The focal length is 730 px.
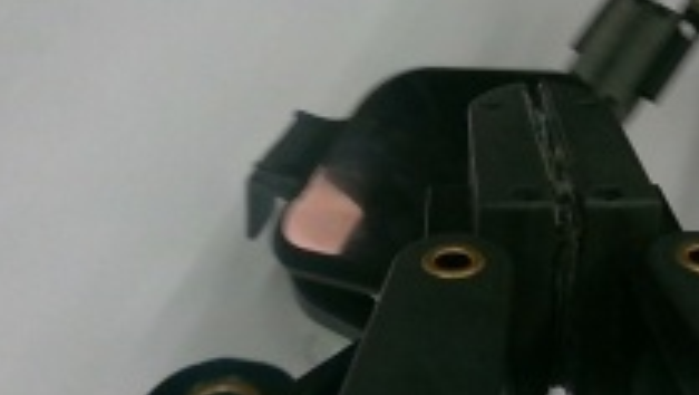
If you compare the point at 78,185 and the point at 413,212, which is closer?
the point at 413,212

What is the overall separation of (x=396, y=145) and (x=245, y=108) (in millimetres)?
131

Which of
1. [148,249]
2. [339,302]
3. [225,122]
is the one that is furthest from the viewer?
[225,122]

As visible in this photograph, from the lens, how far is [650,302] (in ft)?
0.23

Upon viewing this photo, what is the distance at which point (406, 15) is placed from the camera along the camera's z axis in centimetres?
35.7

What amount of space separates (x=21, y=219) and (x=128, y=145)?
0.05 metres

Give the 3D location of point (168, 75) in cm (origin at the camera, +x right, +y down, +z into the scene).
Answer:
(-7.7, -5.4, 33.5)

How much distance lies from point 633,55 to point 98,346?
20.5 centimetres

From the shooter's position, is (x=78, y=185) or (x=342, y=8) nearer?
(x=78, y=185)

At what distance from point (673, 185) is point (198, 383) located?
289 millimetres

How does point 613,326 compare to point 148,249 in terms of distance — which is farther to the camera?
point 148,249

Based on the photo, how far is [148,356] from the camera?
0.27m

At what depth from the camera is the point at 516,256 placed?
83 millimetres

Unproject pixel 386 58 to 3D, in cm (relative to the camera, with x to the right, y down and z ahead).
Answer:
(1.8, -6.5, 34.2)

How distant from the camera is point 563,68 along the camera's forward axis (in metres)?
0.34

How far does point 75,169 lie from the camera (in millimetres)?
310

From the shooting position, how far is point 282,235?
19.8 centimetres

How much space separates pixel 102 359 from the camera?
27.1cm

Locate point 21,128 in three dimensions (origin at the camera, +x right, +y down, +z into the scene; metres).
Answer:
(-0.129, -0.028, 0.319)

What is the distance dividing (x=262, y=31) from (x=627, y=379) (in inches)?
11.51

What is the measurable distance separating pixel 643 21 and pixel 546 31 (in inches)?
7.02

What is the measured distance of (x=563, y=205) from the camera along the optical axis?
83 mm

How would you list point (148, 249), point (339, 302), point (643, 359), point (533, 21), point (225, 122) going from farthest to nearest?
1. point (533, 21)
2. point (225, 122)
3. point (148, 249)
4. point (339, 302)
5. point (643, 359)
